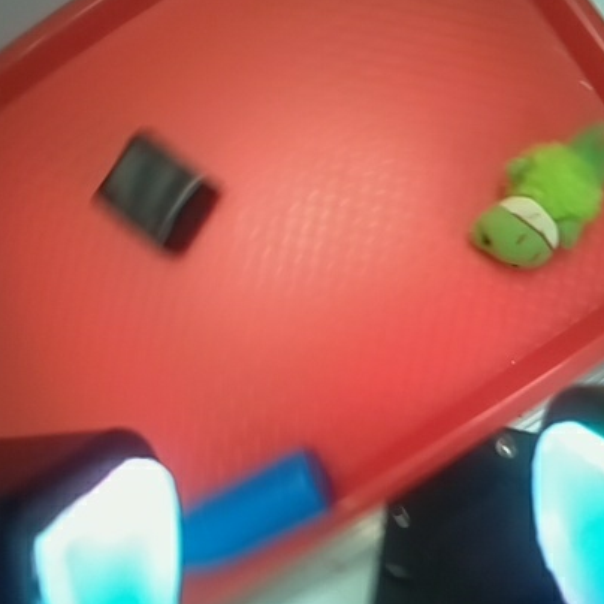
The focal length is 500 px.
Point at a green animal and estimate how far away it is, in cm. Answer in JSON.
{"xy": [556, 180], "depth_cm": 21.8}
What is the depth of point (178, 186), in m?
0.23
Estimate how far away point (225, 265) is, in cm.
25.3
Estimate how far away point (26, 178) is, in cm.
25.9
